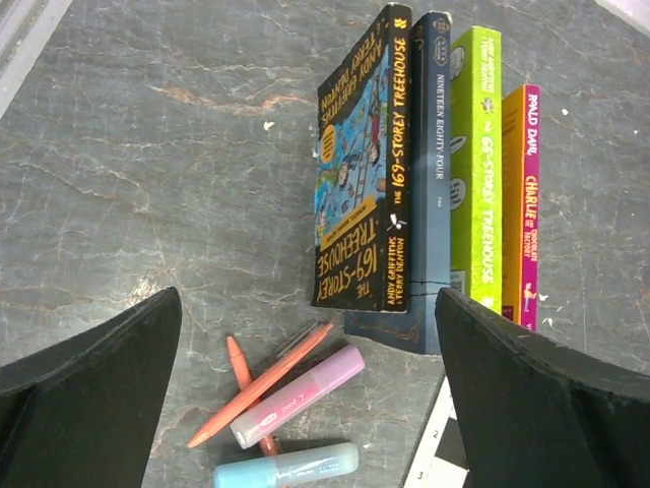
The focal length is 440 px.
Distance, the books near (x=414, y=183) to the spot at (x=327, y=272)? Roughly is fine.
11cm
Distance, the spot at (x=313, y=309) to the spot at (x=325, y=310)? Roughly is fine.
1cm
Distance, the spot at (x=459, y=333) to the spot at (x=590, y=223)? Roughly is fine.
42cm
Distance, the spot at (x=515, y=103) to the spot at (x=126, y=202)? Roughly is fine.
30cm
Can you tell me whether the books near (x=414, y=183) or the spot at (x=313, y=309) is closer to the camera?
The books near (x=414, y=183)
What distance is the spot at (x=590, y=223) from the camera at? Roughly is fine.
47cm
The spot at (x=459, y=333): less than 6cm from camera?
No
